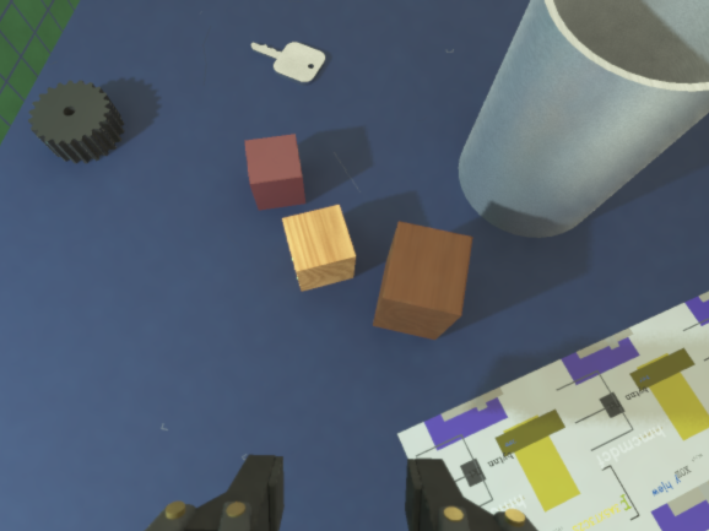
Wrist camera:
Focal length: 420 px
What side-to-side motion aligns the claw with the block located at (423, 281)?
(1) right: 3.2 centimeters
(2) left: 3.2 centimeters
1
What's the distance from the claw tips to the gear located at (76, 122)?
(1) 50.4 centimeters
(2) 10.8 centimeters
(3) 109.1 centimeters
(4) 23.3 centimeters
4
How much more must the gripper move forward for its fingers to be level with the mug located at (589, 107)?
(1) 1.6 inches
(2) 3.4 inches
1
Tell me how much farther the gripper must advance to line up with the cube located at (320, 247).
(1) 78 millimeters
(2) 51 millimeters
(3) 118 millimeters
1
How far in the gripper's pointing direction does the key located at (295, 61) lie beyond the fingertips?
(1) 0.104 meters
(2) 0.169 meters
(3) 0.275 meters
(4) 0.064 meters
2
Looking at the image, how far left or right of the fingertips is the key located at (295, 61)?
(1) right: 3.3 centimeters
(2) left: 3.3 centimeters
2
